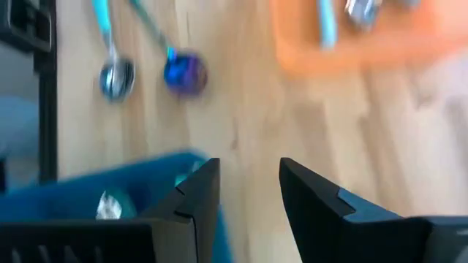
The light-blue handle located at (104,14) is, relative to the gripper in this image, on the left.
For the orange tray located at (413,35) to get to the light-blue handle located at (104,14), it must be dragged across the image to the left.
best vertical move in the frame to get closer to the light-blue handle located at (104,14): up
